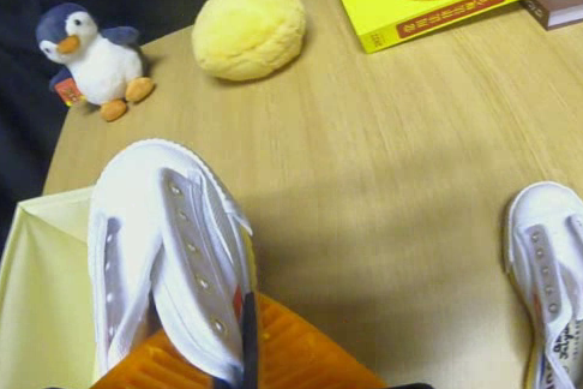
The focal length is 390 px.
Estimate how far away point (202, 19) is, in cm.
52.1
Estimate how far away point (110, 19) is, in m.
0.83
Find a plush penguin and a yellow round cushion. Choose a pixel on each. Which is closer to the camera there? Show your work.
Plush penguin: pixel (102, 59), depth ≈ 58.9 cm
Yellow round cushion: pixel (251, 23), depth ≈ 47.6 cm
Depths: 47.6 < 58.9
Closer to the camera: yellow round cushion
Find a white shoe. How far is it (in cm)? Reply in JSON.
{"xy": [554, 255], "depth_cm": 21.7}
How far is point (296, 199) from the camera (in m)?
0.42
